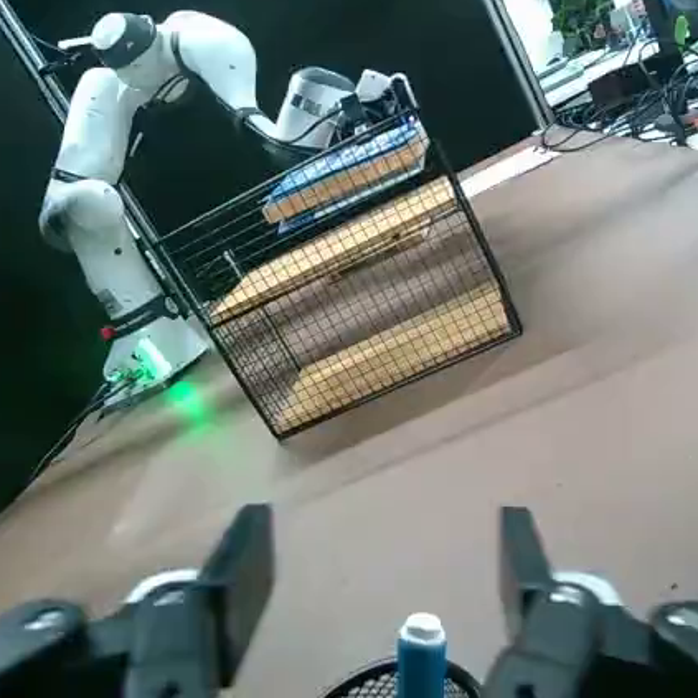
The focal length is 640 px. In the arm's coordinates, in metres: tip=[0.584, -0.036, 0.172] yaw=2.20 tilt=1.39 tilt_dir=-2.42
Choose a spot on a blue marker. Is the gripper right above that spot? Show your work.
Blue marker: at (421, 637)
Going straight down, the gripper lands at: (450, 628)
Gap right in the picture ≈ -0.007 m
Gap up in the picture ≈ -0.002 m
Picture right, in the arm's axes = (cos(yaw), sin(yaw)) = (cos(2.20), sin(2.20)) = (-0.589, 0.808)
Picture up, in the arm's axes = (-sin(yaw), cos(yaw)) = (-0.808, -0.589)
Move = gap right * picture right + gap up * picture up = -0.007 * (-0.589, 0.808) + (-0.002) * (-0.808, -0.589) = (0.006, -0.004) m
New position = tip + move = (0.584, -0.036) + (0.006, -0.004) = (0.590, -0.040) m
Distance to move = sqrt(0.006^2 + (-0.004)^2) = 0.007 m
Lined up (within 0.02 m)? 0.007 < 0.02, so yes
